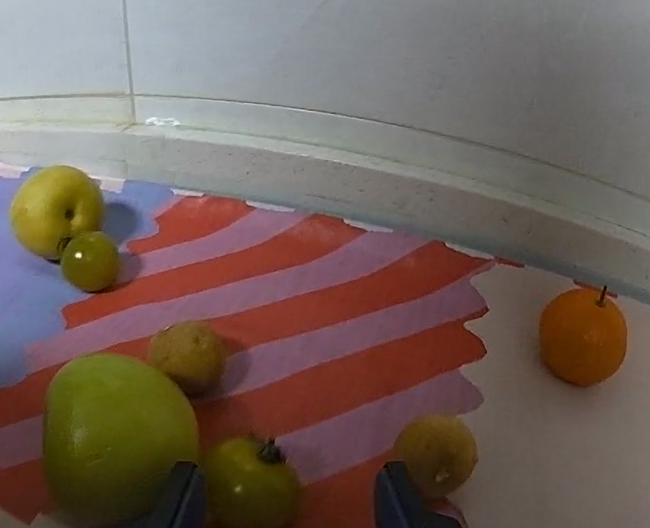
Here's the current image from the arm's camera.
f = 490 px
Prompt: How far apart are the surface at (x=598, y=28) and the surface at (x=192, y=36) in real space, point to point, in inches? Leave out the unit.
Response: 7.7

Prompt: How far apart are the surface at (x=288, y=426) and the surface at (x=512, y=336) in real space, point to point, in inches? Leave out the unit.
Response: 4.3

Prompt: How far apart are the surface at (x=11, y=246) and the surface at (x=244, y=475) in real space, point to point, in inches? Leave out the unit.
Response: 8.1

